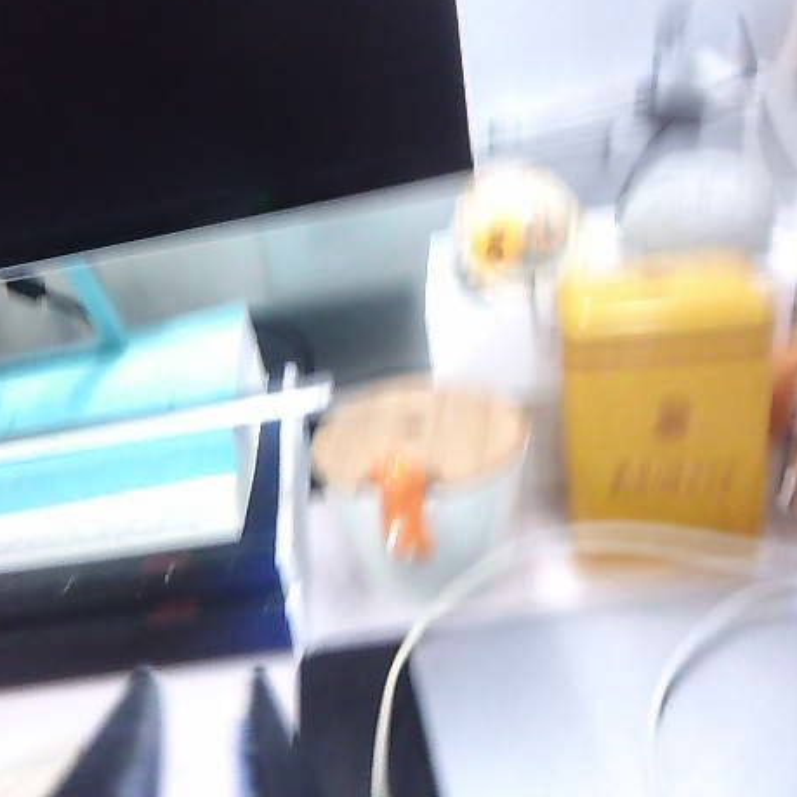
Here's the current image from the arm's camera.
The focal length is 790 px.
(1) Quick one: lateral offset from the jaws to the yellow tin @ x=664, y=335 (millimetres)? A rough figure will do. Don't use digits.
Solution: Right one hundred sixty-four millimetres
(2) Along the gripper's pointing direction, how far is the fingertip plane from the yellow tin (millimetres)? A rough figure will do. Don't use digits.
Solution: Two hundred thirty-four millimetres
